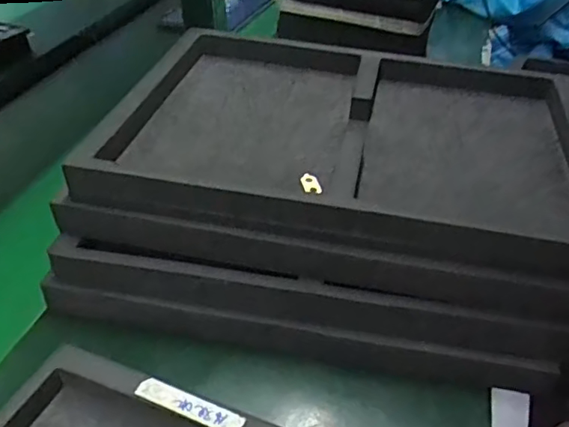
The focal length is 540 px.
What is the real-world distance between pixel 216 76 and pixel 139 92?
105mm

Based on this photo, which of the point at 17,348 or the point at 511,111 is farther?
the point at 511,111

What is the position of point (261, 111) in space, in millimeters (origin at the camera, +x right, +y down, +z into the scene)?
(-22, -102, 543)

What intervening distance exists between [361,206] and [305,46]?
287 millimetres

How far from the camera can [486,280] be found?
39.9 centimetres

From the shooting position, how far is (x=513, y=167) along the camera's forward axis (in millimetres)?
469

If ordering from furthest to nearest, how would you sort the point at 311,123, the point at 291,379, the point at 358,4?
the point at 358,4
the point at 311,123
the point at 291,379

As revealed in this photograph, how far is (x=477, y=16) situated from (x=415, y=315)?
0.78m

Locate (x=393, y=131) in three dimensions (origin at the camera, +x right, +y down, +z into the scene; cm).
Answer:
(10.4, -7.8, 51.3)

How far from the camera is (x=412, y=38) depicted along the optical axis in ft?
2.87

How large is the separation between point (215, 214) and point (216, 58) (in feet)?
0.86

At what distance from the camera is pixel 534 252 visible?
1.249 feet

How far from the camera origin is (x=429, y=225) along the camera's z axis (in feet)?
1.28

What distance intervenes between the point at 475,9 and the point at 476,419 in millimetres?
824

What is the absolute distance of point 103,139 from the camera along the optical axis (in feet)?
1.50

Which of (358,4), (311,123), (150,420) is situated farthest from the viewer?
(358,4)

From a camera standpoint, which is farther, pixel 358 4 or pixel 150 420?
pixel 358 4

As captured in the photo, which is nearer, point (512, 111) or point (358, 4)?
point (512, 111)

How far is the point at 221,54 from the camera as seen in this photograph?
0.62m

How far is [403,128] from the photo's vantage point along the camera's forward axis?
1.702 ft

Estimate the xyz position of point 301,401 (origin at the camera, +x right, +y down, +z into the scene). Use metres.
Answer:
(0.014, 0.152, 0.441)

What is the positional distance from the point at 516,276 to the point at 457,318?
0.189 feet

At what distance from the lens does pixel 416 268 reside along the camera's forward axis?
41.2cm
